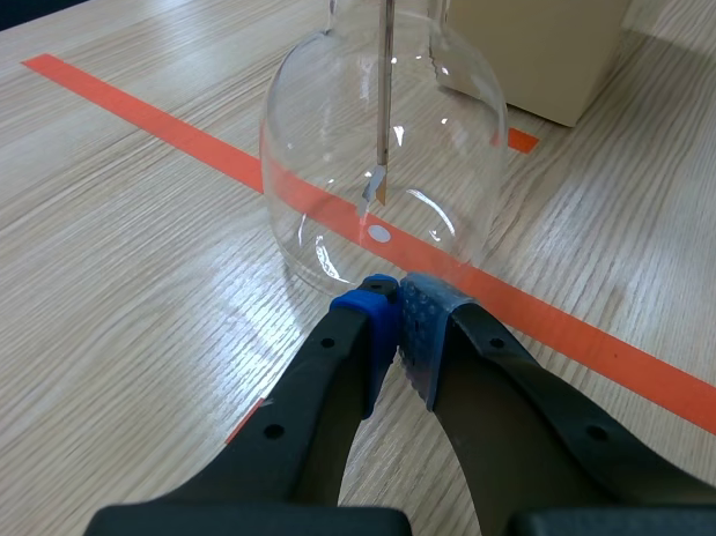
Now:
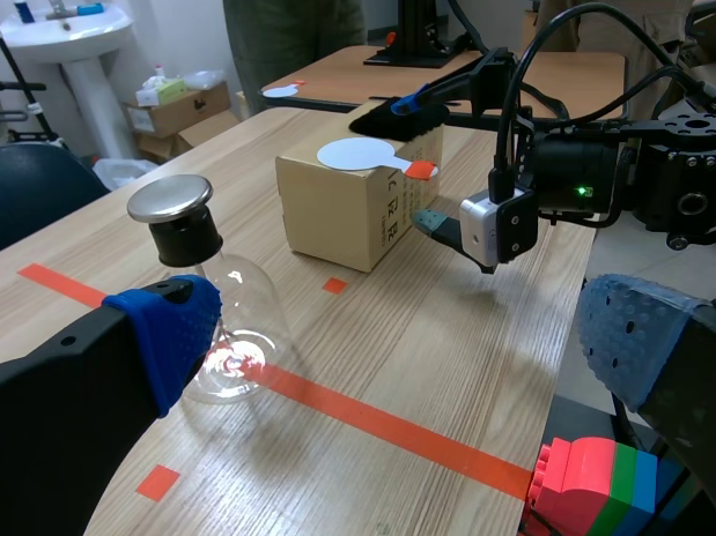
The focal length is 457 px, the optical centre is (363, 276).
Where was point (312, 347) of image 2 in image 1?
[504, 230]
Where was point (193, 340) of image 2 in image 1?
on the gripper
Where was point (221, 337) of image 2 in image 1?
[402, 184]
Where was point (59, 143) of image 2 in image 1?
out of view
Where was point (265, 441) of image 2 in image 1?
hidden
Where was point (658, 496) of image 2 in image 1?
out of view
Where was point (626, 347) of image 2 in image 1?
on the gripper
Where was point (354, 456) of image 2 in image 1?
hidden
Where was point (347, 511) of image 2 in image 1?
out of view
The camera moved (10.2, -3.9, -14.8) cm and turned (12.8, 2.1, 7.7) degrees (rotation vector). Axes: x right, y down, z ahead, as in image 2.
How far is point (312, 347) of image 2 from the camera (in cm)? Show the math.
In image 1: (504, 230)
Lens distortion: small
Without the rotation = (504, 230) rotated by (-12.8, -2.1, -7.7) degrees = (485, 315)
Parallax in x = 485 - 312 = 173 px
Pixels from centre = 485 - 363 = 122 px
Depth = (focal length · move right - pixels from centre · move ahead) / parallax = (457 · 10.2 - 122 · (-14.8)) / 173 = (4661.4 - (-1805.6)) / 173 = 6467 / 173 = 37.4 cm
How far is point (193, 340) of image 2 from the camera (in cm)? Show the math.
In image 1: it moves with the camera, so can't triangulate
Depth ≈ 9.9 cm
